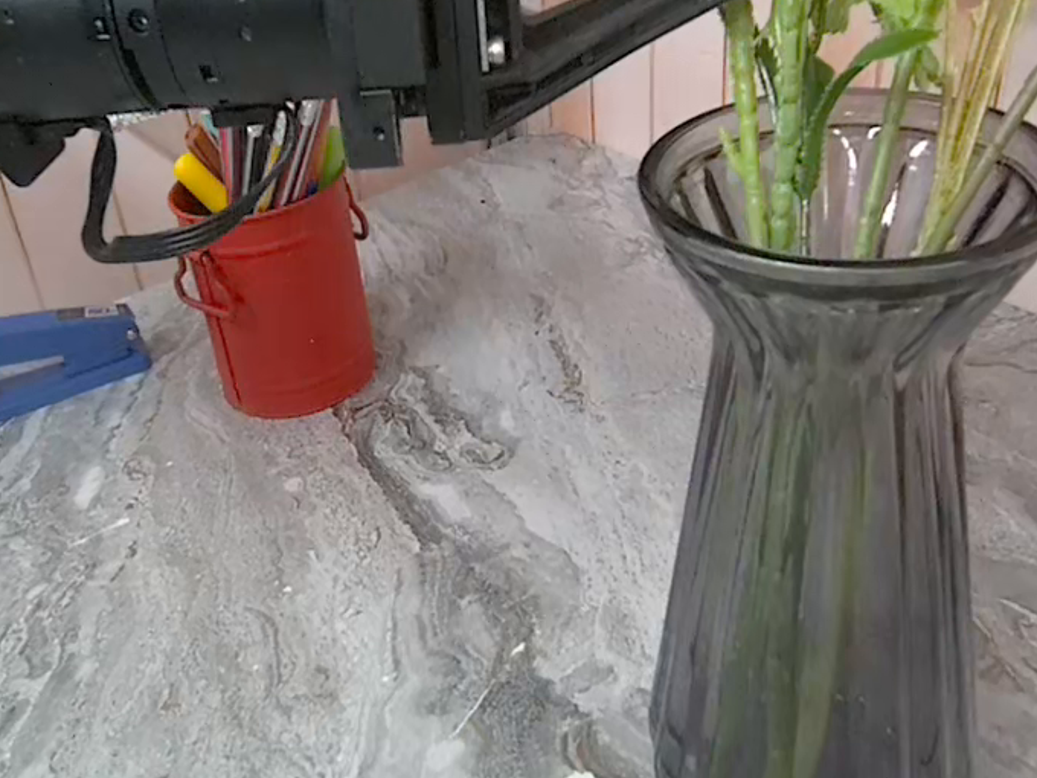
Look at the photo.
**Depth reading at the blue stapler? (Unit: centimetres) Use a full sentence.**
Relative to the camera, the blue stapler sits at a depth of 62.0 cm.

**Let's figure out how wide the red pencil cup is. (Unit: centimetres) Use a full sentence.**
The real-world width of the red pencil cup is close to 8.8 cm.

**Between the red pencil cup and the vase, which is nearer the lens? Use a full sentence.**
For the vase versus the red pencil cup, closer to the camera is the vase.

